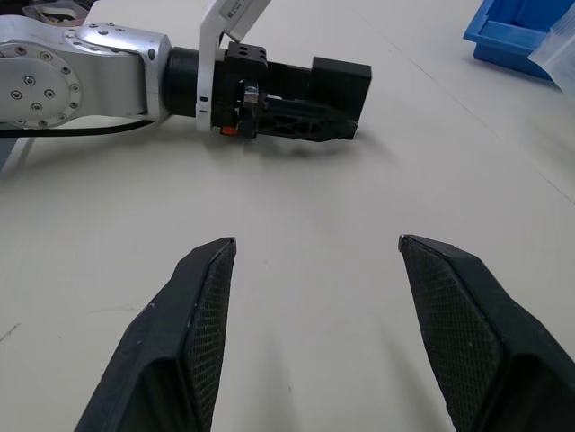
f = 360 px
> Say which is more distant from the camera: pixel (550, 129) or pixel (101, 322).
pixel (550, 129)
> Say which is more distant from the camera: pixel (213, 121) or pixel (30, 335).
pixel (213, 121)
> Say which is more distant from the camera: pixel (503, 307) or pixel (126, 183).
pixel (126, 183)
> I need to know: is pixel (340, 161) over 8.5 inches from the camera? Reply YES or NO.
YES
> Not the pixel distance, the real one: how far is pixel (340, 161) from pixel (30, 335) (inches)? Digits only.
8.6
